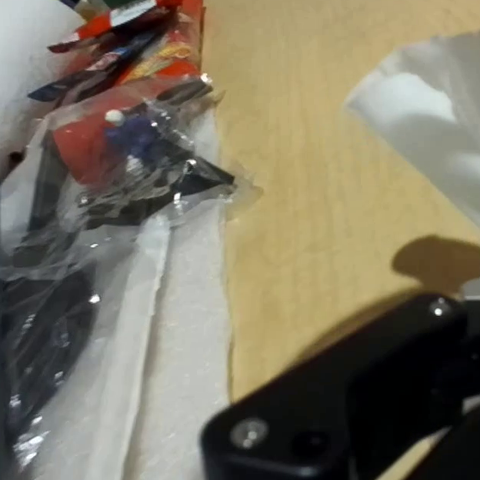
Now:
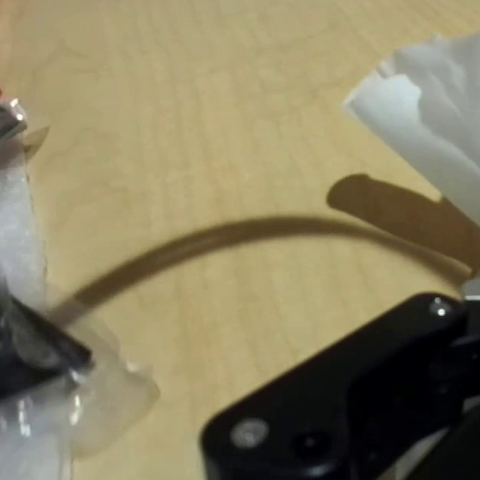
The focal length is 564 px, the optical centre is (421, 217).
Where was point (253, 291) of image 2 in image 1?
[313, 146]
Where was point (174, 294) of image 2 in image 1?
[276, 154]
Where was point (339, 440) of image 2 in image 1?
on the gripper
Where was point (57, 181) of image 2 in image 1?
[228, 115]
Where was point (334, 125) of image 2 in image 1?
[370, 52]
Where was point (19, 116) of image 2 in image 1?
[207, 82]
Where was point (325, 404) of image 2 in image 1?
on the gripper
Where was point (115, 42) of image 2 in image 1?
[261, 37]
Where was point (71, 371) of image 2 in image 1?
[226, 186]
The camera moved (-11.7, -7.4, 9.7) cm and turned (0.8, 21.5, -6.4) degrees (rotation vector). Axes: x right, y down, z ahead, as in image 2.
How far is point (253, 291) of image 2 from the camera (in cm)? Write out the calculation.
In image 1: (313, 146)
Lens distortion: small
Without the rotation = (313, 146) rotated by (-0.8, -21.5, 6.4) degrees = (75, 117)
Parallax in x = 75 − 253 = -178 px
Pixels from centre = 75 − 421 = -346 px
Depth = (focal length × move right − pixels from centre × move ahead) / parallax = (564 × (-11.7) − (-346) × 9.7) / (-178) = (-6598.8 − (-3356.2)) / (-178) = -3242.6 / (-178) = 18.2 cm
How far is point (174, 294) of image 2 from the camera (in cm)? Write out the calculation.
In image 1: (276, 154)
Lens distortion: small
Without the rotation = (276, 154) rotated by (-0.8, -21.5, 6.4) degrees = (24, 119)
Parallax in y = 119 − 294 = -175 px
Pixels from centre = 119 − 217 = -98 px
Depth = (focal length × move down − pixels from centre × move ahead) / parallax = (564 × (-7.4) − (-98) × 9.7) / (-175) = (-4173.6 − (-950.6)) / (-175) = -3223 / (-175) = 18.4 cm
